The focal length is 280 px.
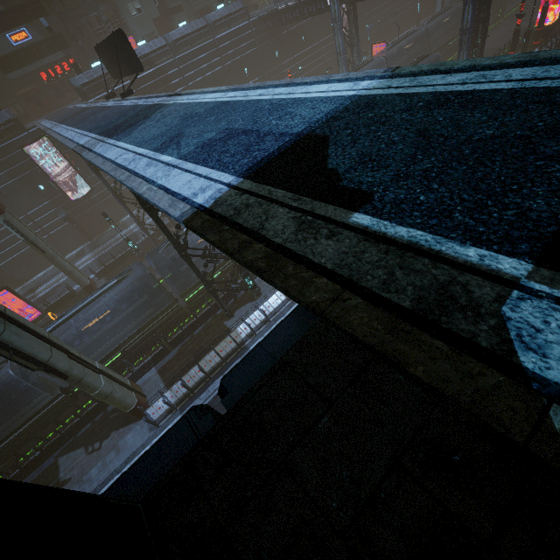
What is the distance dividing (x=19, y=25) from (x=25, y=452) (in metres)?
43.7

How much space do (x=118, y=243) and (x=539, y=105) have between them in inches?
1429

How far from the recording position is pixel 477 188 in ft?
8.13

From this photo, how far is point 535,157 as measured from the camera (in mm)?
2504

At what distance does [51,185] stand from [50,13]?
22.3 m

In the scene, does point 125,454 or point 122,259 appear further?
point 122,259

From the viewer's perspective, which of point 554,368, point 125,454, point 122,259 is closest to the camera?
point 554,368

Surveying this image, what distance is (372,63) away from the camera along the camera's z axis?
3291cm

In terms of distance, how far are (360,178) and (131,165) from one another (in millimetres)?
5876

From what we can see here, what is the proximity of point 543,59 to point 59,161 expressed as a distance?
1567 inches

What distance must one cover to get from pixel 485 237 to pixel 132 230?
37.2 metres

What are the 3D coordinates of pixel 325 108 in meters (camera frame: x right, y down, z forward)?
(0.82, -3.07, 5.03)

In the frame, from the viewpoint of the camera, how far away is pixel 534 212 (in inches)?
83.4

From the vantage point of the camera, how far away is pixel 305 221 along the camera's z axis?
295cm

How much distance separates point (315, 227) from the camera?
9.32 feet

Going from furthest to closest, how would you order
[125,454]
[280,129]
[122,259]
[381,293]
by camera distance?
[122,259] > [125,454] > [280,129] > [381,293]

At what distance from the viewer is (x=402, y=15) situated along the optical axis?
53.1 metres

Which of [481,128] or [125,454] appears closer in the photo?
[481,128]

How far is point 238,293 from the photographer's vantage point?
18547mm

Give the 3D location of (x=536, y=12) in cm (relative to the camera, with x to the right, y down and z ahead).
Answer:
(3910, -4069, 4262)

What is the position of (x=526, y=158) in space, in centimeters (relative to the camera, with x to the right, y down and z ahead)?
(223, -110, 254)

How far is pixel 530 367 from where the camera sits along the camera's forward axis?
150 centimetres

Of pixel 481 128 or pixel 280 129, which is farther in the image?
pixel 280 129
